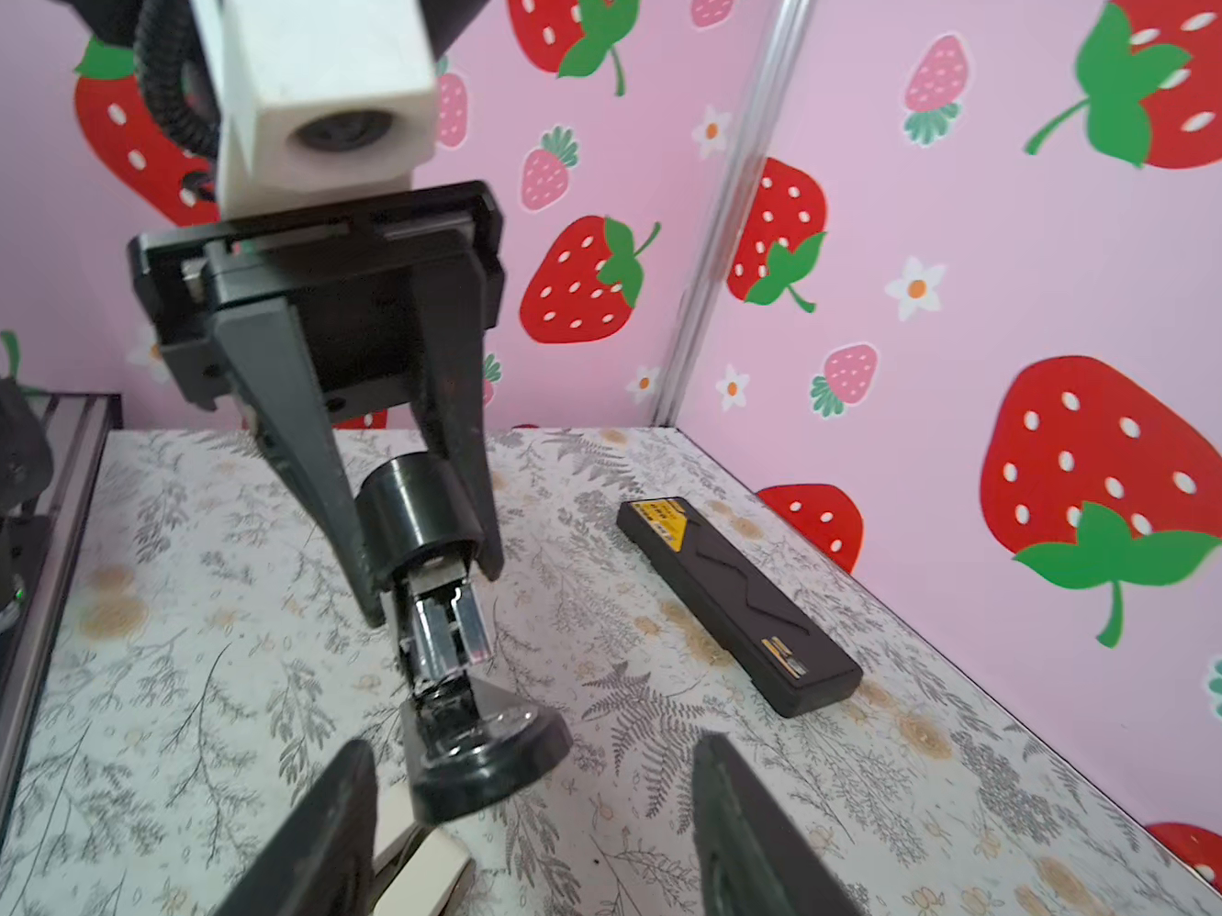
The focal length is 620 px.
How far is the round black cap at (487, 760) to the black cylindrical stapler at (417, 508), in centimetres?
5.2 cm
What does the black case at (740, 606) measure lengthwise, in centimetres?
24.8 cm
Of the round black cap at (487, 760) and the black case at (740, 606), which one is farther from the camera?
The black case
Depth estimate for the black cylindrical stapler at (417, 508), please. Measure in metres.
0.144 m
